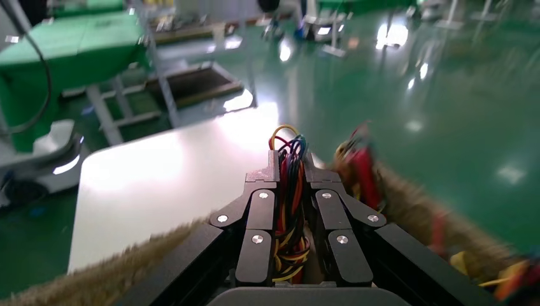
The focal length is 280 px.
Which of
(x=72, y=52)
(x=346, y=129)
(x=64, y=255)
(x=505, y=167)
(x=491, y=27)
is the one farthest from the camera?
(x=491, y=27)

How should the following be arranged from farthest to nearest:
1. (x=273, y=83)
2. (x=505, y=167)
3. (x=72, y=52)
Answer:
1. (x=273, y=83)
2. (x=505, y=167)
3. (x=72, y=52)

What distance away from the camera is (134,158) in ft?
2.70

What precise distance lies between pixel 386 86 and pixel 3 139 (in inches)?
120.07

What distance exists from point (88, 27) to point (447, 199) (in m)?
2.23

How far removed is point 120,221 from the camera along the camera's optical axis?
628 mm

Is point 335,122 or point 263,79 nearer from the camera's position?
point 335,122

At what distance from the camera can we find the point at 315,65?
3552mm

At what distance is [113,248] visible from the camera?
0.57 meters

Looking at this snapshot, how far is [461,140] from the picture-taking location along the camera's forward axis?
6.641 feet

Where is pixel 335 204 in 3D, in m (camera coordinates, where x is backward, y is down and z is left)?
(-0.110, 0.019, -0.025)

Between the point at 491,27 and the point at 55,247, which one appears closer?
the point at 55,247

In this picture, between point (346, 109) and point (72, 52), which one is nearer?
point (72, 52)

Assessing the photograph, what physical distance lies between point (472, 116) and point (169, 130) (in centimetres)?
248.3

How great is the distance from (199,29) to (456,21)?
485.4 centimetres

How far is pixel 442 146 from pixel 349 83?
4.265ft

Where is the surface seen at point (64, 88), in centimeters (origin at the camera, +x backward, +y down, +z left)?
(-117.1, -28.9, 88.5)

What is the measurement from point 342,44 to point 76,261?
14.074ft

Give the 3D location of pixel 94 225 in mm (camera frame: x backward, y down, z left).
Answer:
(-621, 157, 401)

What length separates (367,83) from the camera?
2.95 metres

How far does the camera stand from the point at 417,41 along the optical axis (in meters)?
3.92

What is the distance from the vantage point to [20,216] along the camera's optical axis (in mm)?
1596

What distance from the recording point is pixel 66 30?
1.55 m
